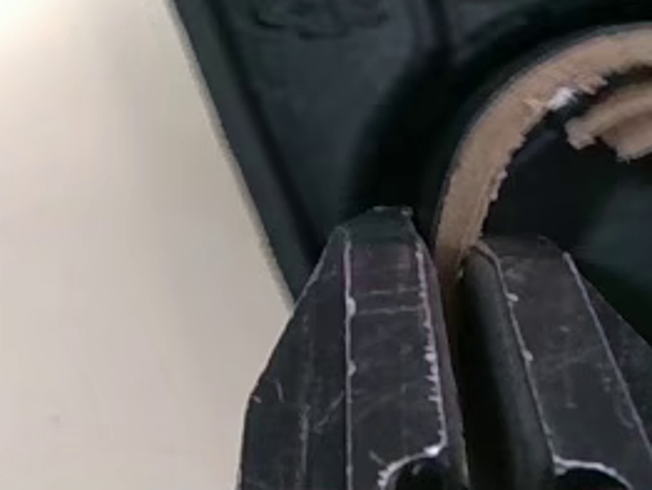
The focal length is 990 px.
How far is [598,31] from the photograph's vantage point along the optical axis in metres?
0.095

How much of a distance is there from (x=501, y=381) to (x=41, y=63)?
0.105 m

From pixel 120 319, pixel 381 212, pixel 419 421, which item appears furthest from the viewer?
pixel 120 319

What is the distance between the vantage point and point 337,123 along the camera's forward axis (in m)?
0.107

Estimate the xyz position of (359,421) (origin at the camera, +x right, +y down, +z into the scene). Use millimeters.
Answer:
(2, 12, 64)

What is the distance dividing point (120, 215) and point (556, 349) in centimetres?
8.8

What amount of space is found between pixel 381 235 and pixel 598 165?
0.030 m

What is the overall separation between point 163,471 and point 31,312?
3.2cm

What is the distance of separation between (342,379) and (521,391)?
0.49 inches

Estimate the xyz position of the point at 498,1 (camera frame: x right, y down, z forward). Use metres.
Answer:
(0.019, -0.027, 0.105)

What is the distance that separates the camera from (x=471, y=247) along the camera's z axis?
93 millimetres

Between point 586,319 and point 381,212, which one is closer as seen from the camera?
point 586,319

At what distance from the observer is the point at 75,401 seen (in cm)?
14.7

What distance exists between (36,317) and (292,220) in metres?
0.060

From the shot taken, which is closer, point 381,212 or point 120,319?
point 381,212

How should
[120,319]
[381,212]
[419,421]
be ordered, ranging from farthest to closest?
[120,319], [381,212], [419,421]

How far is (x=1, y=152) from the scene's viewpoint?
0.153 metres

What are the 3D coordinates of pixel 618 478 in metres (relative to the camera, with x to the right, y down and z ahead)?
(0.018, 0.015, 0.060)

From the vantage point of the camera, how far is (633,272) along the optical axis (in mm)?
110

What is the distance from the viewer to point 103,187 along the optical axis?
0.145 m

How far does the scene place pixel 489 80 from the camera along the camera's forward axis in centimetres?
10.7

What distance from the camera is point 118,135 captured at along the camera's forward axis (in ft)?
0.473
